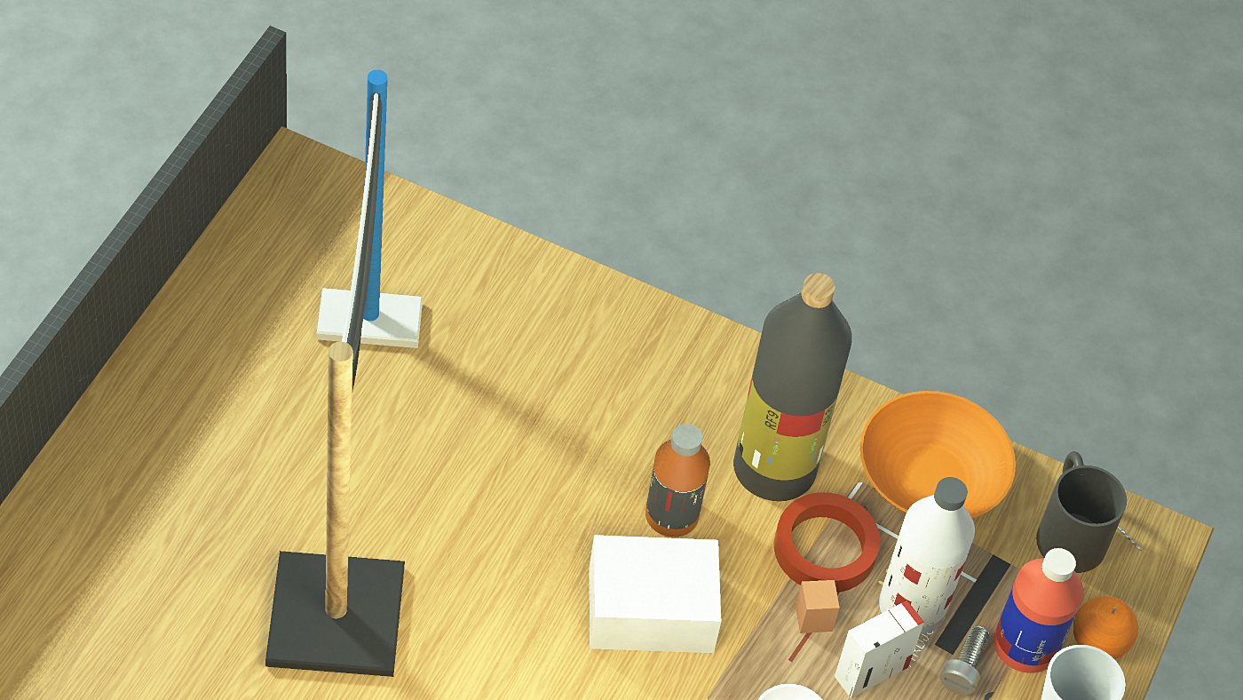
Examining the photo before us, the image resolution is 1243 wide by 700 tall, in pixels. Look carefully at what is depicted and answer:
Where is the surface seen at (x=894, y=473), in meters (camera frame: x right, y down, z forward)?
(0.285, 0.128, 2.919)

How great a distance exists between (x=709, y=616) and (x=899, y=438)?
33.8cm

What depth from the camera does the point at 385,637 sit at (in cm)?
273.9

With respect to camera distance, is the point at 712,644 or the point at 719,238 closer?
the point at 712,644

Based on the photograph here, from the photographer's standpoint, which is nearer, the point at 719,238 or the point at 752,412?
the point at 752,412

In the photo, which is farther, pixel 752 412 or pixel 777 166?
pixel 777 166

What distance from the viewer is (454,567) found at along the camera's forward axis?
2810 mm

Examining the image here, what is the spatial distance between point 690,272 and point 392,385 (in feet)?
3.943

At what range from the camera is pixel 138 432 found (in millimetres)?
2871

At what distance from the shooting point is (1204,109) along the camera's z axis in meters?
4.358

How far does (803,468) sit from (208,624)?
61.8 cm

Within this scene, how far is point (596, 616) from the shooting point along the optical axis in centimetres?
271.9

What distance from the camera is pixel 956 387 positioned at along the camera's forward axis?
3.999 metres

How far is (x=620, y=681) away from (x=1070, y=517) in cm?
48.1

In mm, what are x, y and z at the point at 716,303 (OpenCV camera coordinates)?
(138, -67, 4048)

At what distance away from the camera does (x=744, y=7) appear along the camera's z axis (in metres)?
4.396

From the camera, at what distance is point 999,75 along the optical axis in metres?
4.360

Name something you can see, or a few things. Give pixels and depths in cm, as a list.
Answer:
- bottle (793, 393): 273.7 cm
